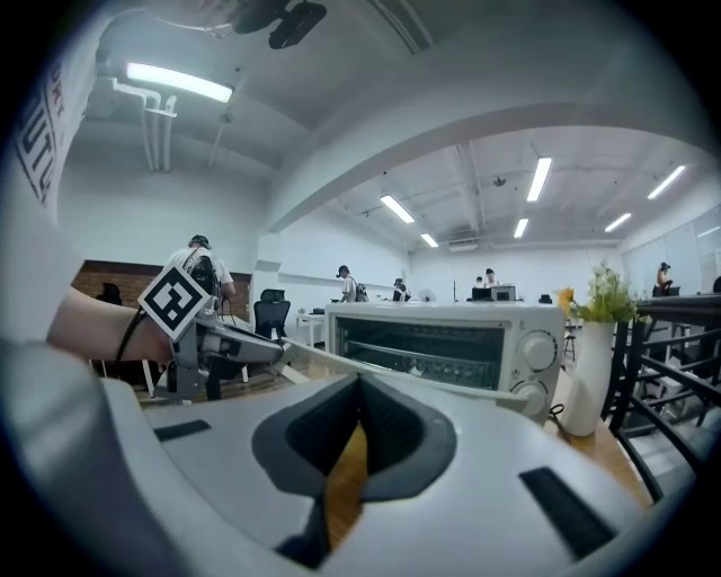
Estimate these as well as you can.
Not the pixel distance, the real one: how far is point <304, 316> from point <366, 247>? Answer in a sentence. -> Going straight from point <304, 316> to point <366, 247> covers 2.58 metres.
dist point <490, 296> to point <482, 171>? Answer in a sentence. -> From point <490, 296> to point <482, 171> it is 2.42 metres.
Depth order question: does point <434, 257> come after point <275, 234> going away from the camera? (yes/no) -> Yes
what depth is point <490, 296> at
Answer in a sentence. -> The depth of point <490, 296> is 2.45 metres.
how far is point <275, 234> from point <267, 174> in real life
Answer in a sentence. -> The distance from point <267, 174> to point <275, 234> is 1.16 metres.
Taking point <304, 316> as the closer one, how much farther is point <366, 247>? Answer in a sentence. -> How much farther point <366, 247> is than point <304, 316> from the camera: 1.69 metres.
